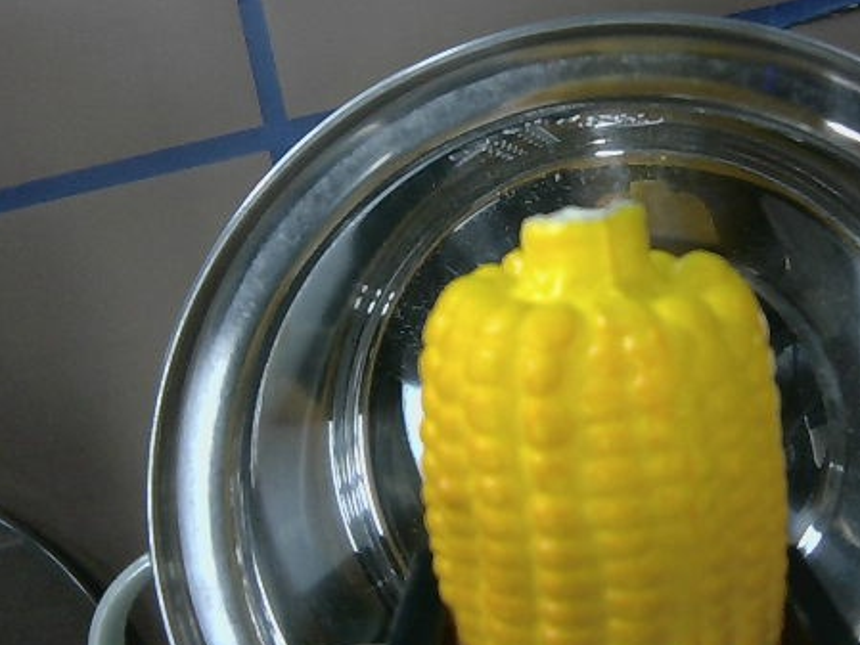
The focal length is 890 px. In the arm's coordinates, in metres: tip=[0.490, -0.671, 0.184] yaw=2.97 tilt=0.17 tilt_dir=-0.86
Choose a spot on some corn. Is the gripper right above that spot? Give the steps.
Corn: pixel (606, 492)
Going straight down, the gripper lands at: (606, 596)
Gap right in the image ≈ 0.003 m
Gap up in the image ≈ 0.029 m
Image right, in the arm's axes = (cos(yaw), sin(yaw)) = (cos(2.97), sin(2.97)) = (-0.985, 0.171)
Image up, in the arm's axes = (-sin(yaw), cos(yaw)) = (-0.171, -0.985)
Move = gap right × image right + gap up × image up = 0.003 × (-0.985, 0.171) + 0.029 × (-0.171, -0.985) = (-0.008, -0.028) m
Goal = tip + move = (0.490, -0.671) + (-0.008, -0.028) = (0.482, -0.699) m
Distance to move = √((-0.008)² + (-0.028)²) = 0.029 m
Lined up (within 0.02 m)? 0.029 ≥ 0.02, so no
